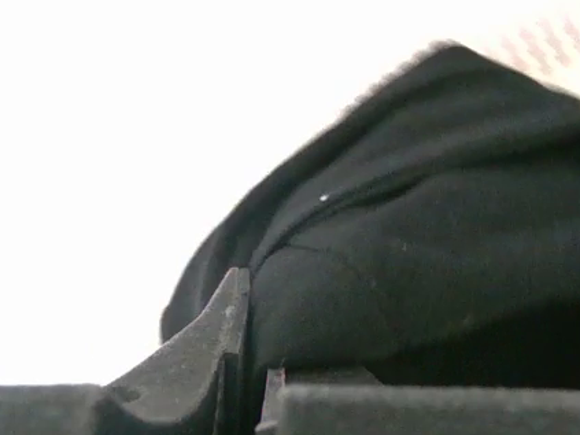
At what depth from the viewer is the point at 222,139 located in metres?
0.362

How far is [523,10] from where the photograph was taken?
31.1 cm

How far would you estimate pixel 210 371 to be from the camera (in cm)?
8.3

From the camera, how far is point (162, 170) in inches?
14.55

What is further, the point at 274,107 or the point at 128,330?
the point at 128,330

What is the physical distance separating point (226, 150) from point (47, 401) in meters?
0.338

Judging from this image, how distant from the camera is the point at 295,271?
119mm

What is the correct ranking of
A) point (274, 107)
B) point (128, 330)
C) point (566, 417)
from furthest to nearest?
point (128, 330), point (274, 107), point (566, 417)

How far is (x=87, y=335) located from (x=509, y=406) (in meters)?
0.464

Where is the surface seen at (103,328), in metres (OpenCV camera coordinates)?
(-0.143, 0.085, 0.457)

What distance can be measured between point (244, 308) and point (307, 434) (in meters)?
0.083

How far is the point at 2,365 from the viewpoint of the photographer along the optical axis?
459 millimetres

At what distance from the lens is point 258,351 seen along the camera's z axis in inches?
3.64

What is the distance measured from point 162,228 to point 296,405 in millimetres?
376

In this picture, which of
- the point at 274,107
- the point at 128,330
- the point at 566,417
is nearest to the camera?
the point at 566,417

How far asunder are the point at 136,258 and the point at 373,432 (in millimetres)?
397

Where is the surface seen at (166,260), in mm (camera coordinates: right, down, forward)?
(-87, 30, 421)

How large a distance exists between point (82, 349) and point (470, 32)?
364mm

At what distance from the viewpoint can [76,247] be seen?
396mm

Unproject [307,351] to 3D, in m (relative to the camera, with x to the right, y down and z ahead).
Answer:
(0.003, 0.020, 0.091)

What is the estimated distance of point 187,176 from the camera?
37.5cm

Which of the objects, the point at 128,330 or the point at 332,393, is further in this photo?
the point at 128,330
